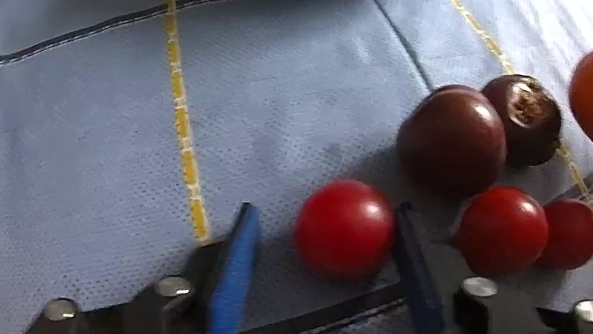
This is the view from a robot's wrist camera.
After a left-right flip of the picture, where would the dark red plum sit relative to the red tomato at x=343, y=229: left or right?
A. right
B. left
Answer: B. left
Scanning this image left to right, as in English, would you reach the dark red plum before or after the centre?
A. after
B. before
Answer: A. after
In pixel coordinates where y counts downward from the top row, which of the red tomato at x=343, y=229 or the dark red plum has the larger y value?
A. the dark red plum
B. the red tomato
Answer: B. the red tomato
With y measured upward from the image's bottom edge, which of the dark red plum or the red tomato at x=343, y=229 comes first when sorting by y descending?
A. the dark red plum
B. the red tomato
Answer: A. the dark red plum
